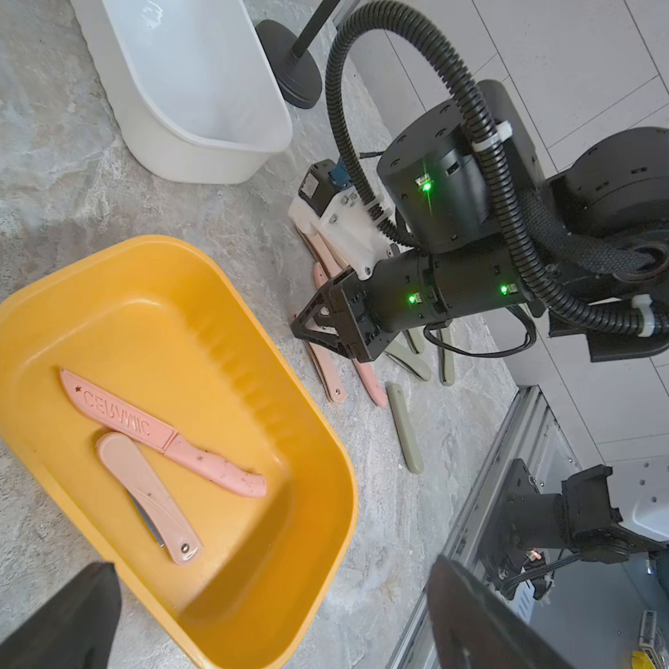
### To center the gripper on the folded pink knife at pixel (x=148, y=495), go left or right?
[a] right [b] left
b

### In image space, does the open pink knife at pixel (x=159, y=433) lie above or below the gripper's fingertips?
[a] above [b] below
a

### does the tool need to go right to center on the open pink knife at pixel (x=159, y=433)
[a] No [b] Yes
a

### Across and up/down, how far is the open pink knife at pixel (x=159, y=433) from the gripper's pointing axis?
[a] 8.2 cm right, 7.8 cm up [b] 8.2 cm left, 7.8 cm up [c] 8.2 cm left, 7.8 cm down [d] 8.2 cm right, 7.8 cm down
c

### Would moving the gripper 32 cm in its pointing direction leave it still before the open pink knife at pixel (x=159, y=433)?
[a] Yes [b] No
b

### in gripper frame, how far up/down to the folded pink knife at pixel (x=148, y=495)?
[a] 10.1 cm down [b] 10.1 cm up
a

